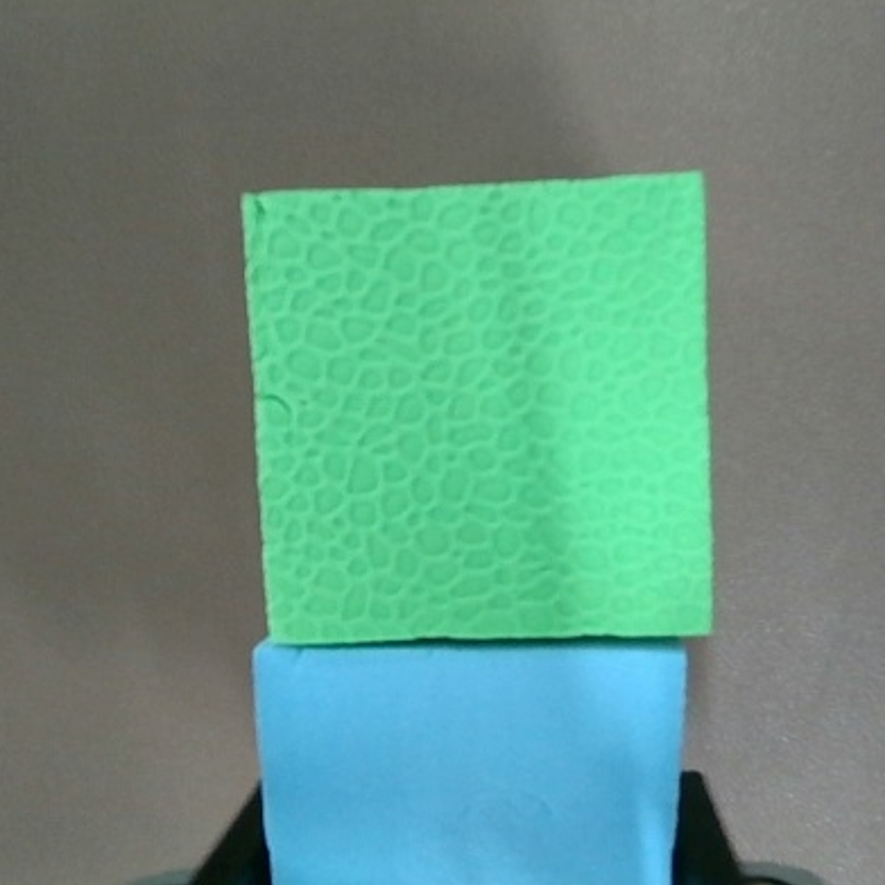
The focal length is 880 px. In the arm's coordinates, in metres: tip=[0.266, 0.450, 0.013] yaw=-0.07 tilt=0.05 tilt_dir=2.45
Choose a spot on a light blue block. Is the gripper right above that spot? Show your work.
Light blue block: at (471, 797)
Spot straight below the gripper: (482, 809)
Error right in the image ≈ 0.003 m
Error up in the image ≈ 0.022 m
Image right, in the arm's axes = (cos(yaw), sin(yaw)) = (cos(-0.07), sin(-0.07)) = (0.998, -0.070)
Image up, in the arm's axes = (-sin(yaw), cos(yaw)) = (0.070, 0.998)
Move = error right × image right + error up × image up = 0.003 × (0.998, -0.070) + 0.022 × (0.070, 0.998) = (0.005, 0.022) m
Goal = tip + move = (0.266, 0.450) + (0.005, 0.022) = (0.271, 0.472) m
Length of the move = √(0.005² + 0.022²) = 0.023 m
Lined up (within 0.02 m)? 0.023 ≥ 0.02, so no
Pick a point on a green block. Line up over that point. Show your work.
Green block: at (480, 351)
Spot straight below the gripper: (482, 809)
Error right in the image ≈ 0.005 m
Error up in the image ≈ 0.082 m
Image right, in the arm's axes = (cos(yaw), sin(yaw)) = (cos(-0.07), sin(-0.07)) = (0.998, -0.070)
Image up, in the arm's axes = (-sin(yaw), cos(yaw)) = (0.070, 0.998)
Move = error right × image right + error up × image up = 0.005 × (0.998, -0.070) + 0.082 × (0.070, 0.998) = (0.011, 0.081) m
Goal = tip + move = (0.266, 0.450) + (0.011, 0.081) = (0.277, 0.531) m
Length of the move = √(0.011² + 0.081²) = 0.082 m
Lined up already (within 0.02 m)? 0.082 ≥ 0.02, so no
